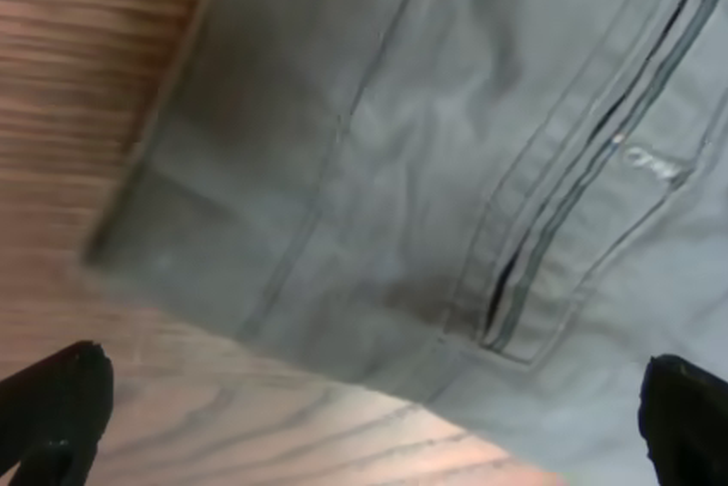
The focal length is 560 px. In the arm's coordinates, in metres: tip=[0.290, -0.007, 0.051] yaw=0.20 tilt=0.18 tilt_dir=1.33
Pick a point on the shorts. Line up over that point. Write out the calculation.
Shorts: pixel (550, 110)
Where the gripper would land: (359, 235)
Error right in the picture: about 0.050 m
Error up in the picture: about 0.035 m
Picture right, in the arm's axes = (cos(yaw), sin(yaw)) = (cos(0.20), sin(0.20)) = (0.980, 0.199)
Picture up, in the arm's axes = (-sin(yaw), cos(yaw)) = (-0.199, 0.980)
Move = error right * picture right + error up * picture up = 0.050 * (0.980, 0.199) + 0.035 * (-0.199, 0.980) = (0.042, 0.044) m
Target = tip + move = (0.290, -0.007) + (0.042, 0.044) = (0.332, 0.037) m
Distance to move = sqrt(0.042^2 + 0.044^2) = 0.061 m
Lined up before the move (within 0.02 m)? 0.061 >= 0.02, so no
